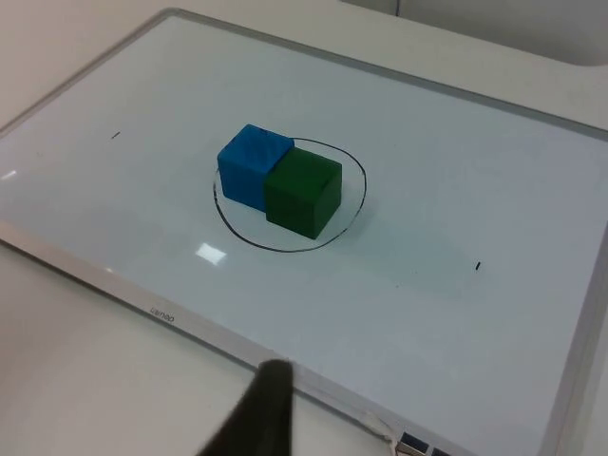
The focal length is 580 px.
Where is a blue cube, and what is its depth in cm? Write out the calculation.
Position in the image: (256, 149)
Edges: (234, 199), (265, 130)
Span in the image = √((265 − 234)² + (199 − 130)²) = 76 px
Real span ≈ 6.7 cm
Depth = focal length × real span / span in the image = 580 × 6.7 / 76 = 51.1 cm
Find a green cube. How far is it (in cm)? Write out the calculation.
Position in the image: (302, 187)
Edges: (288, 228), (317, 155)
Span in the image = √((317 − 288)² + (228 − 155)²) = 79 px
Real span ≈ 6.7 cm
Depth = focal length × real span / span in the image = 580 × 6.7 / 79 = 49.2 cm
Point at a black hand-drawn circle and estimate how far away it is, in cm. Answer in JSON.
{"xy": [233, 230], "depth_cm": 50.7}
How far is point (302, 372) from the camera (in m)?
0.41
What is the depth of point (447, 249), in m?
0.49
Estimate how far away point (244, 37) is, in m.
0.72
